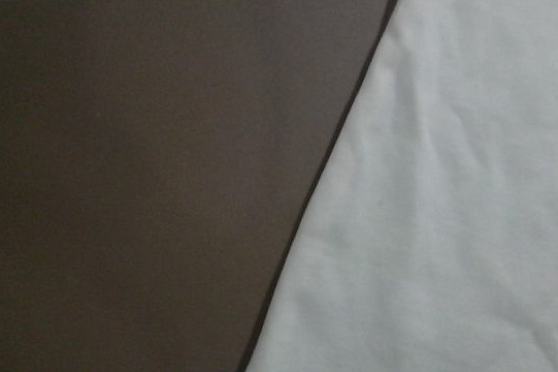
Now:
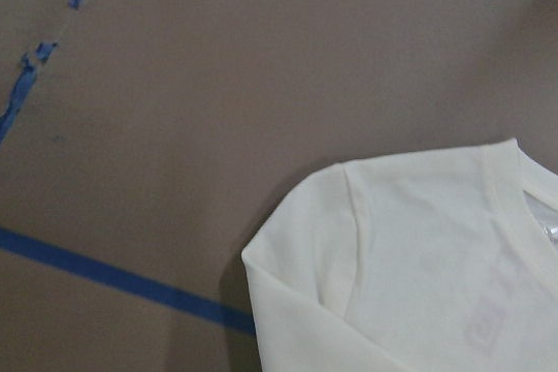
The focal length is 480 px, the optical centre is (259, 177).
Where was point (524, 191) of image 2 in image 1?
out of view
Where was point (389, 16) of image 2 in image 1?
out of view
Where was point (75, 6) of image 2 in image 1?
out of view
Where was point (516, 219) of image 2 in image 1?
out of view
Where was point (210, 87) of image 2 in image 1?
out of view
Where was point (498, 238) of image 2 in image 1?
out of view
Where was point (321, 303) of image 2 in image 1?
out of view
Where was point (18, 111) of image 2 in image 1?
out of view
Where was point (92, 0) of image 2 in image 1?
out of view
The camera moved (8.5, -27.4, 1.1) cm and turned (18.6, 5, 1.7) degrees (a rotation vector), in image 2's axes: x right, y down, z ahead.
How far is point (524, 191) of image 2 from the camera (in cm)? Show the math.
Same point in image 1: out of view, so can't triangulate
Estimated depth: about 31.9 cm
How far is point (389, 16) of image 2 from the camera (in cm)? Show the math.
Same point in image 1: out of view, so can't triangulate
Estimated depth: about 34.7 cm
